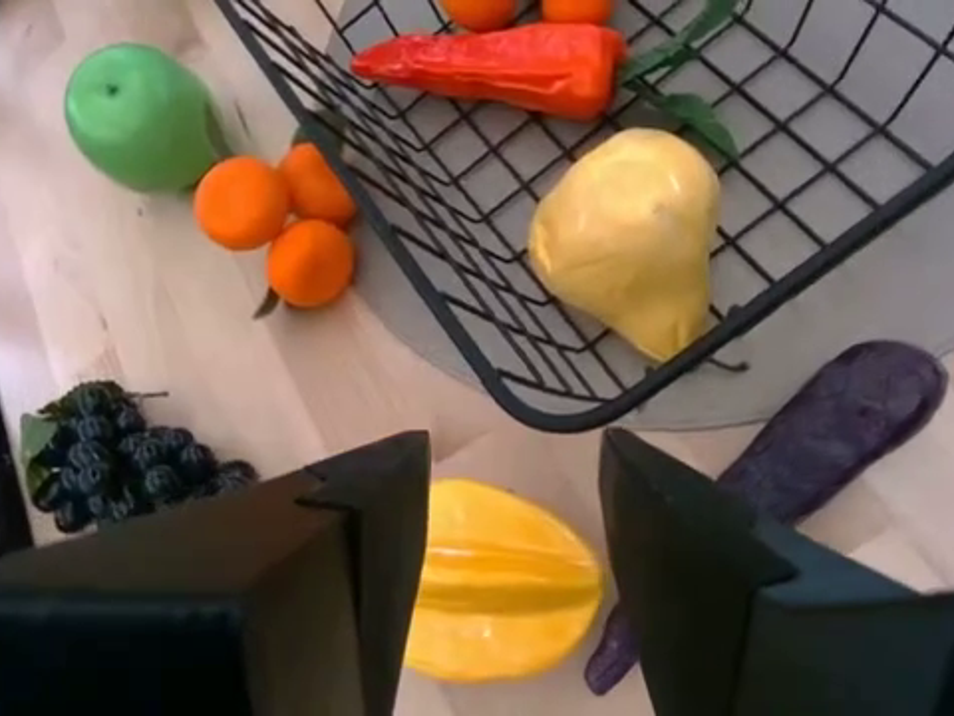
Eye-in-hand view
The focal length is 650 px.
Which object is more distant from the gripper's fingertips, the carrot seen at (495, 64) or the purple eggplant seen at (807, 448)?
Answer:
the carrot
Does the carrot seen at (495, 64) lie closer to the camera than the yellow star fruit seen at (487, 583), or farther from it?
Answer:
farther
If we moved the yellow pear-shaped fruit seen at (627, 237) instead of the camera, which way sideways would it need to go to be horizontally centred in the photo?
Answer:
left
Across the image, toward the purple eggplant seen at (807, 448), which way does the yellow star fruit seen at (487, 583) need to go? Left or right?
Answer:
right
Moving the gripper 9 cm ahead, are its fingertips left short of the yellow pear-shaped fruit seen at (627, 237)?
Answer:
yes
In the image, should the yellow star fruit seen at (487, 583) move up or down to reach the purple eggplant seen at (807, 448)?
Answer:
up
